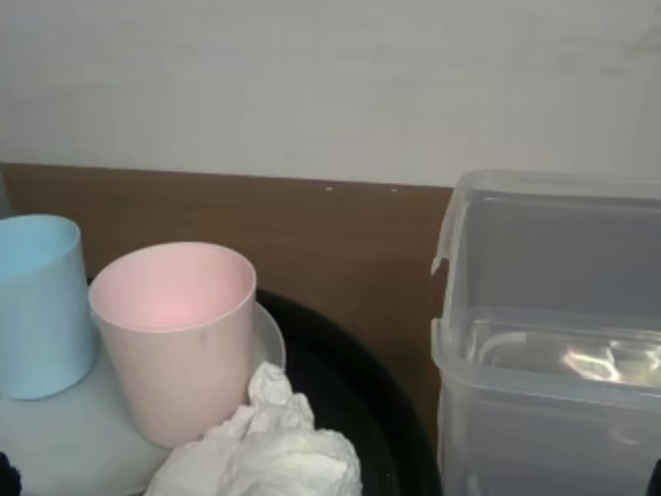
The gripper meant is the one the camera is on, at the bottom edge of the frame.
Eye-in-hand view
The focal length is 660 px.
Operator: how far are the fingertips from the blue cup located at (7, 251) (mm)?
Robot: 324
Operator: How far sideways must you move the gripper to be aligned with the plate located at (65, 434) (mm)? Count right as positive.
Robot: -139
Operator: how much further forward from the gripper tips to the plate located at (65, 434)
(in mm)
Robot: 199
